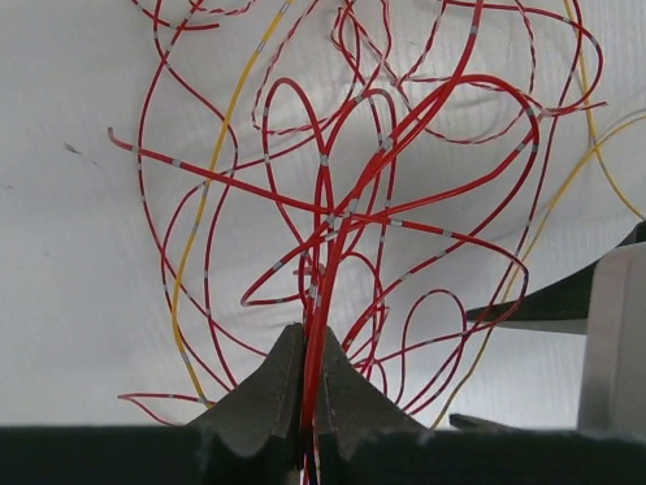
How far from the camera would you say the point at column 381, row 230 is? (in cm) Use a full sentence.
The distance between the lens and the point at column 381, row 230 is 25.3 cm.
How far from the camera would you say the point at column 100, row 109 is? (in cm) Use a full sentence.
The distance between the lens and the point at column 100, row 109 is 21.9 cm.
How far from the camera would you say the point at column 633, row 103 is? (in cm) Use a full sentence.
The distance between the lens and the point at column 633, row 103 is 25.2 cm.
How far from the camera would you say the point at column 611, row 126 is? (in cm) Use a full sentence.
The distance between the lens and the point at column 611, row 126 is 25.4 cm.
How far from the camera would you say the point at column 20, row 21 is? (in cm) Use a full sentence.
The distance between the lens and the point at column 20, row 21 is 20.6 cm.
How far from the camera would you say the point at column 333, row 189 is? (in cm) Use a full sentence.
The distance between the lens and the point at column 333, row 189 is 24.3 cm.
